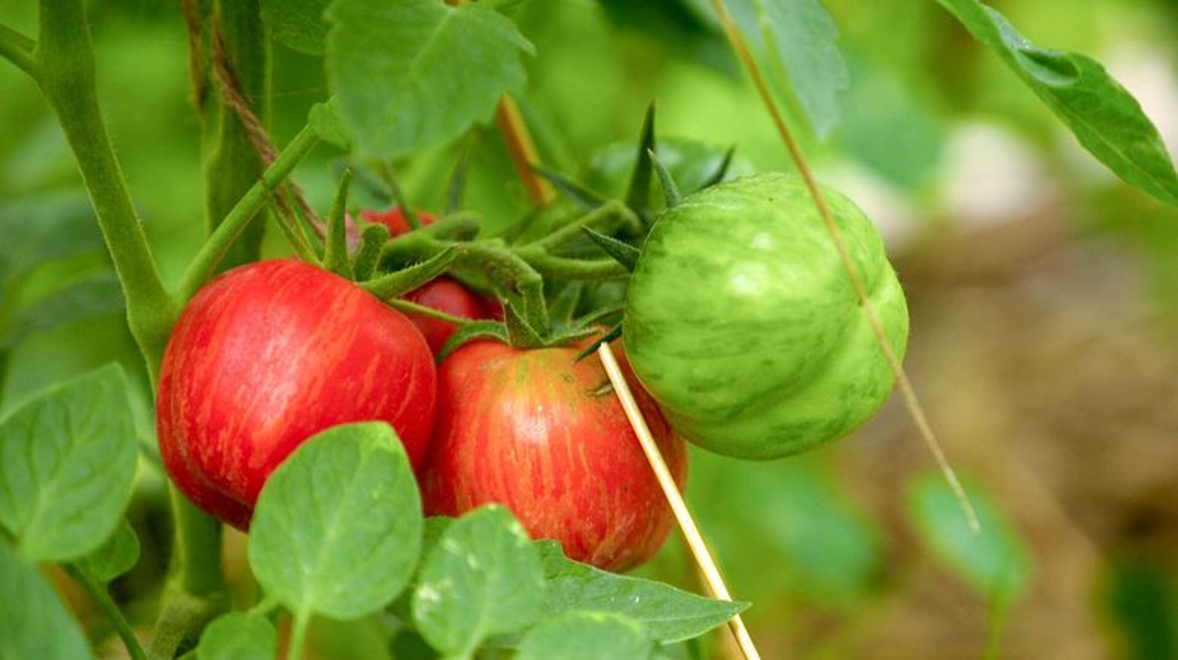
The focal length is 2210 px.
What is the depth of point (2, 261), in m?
0.62
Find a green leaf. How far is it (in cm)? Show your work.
Position in the image: (630, 598)
Opposite edges: (545, 574), (723, 624)
Apparent size = sqrt((723 - 545)^2 + (624 - 574)^2) = 185 px
Actual size: about 3.7 cm
Depth = focal length * actual size / apparent size = 2210 * 3.7 / 185 = 44.2 cm
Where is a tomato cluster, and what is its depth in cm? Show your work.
Position in the image: (539, 404)
Opposite edges: (158, 423), (903, 326)
Apparent size = sqrt((903 - 158)^2 + (423 - 326)^2) = 751 px
Actual size: about 16.2 cm
Depth = focal length * actual size / apparent size = 2210 * 16.2 / 751 = 47.7 cm
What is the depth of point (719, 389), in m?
0.47
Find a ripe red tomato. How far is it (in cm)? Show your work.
Position in the image: (280, 379)
Opposite edges: (159, 430), (411, 324)
Apparent size = sqrt((411 - 159)^2 + (430 - 324)^2) = 273 px
Actual size: about 5.8 cm
Depth = focal length * actual size / apparent size = 2210 * 5.8 / 273 = 47.0 cm
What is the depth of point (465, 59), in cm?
42.0
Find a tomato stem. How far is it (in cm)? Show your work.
Position in the image: (243, 215)
Opposite edges: (177, 298), (311, 129)
Apparent size = sqrt((311 - 177)^2 + (298 - 129)^2) = 216 px
Actual size: about 4.7 cm
Depth = focal length * actual size / apparent size = 2210 * 4.7 / 216 = 48.1 cm
